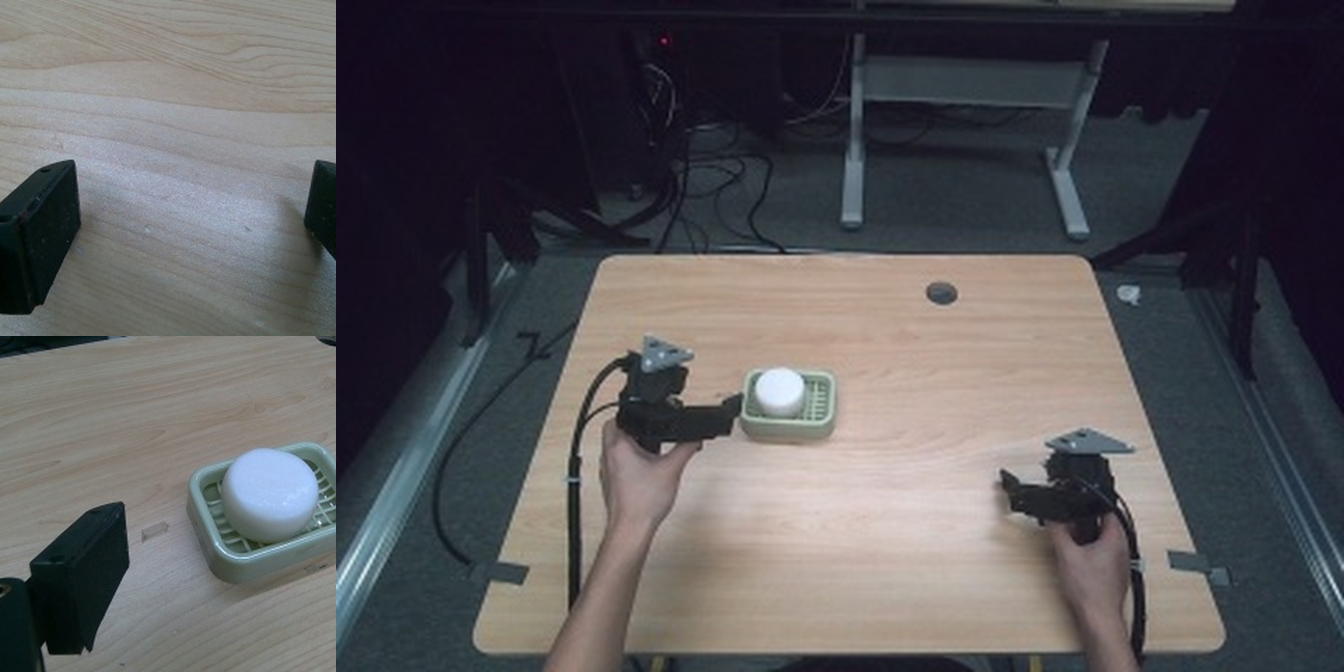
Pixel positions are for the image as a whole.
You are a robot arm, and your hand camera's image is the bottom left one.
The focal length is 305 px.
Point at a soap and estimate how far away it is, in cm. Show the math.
Pixel: (271, 495)
Opposite edges: (221, 495), (318, 495)
Apparent size = 318 - 221 = 97 px
Physical size ≈ 6.4 cm
Depth = focal length · physical size / apparent size = 305 · 6.4 / 97 = 20.1 cm
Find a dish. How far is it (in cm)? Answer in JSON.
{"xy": [241, 563], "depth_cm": 19.4}
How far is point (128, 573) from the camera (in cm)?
21.7
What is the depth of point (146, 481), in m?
0.261
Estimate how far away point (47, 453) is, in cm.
27.0
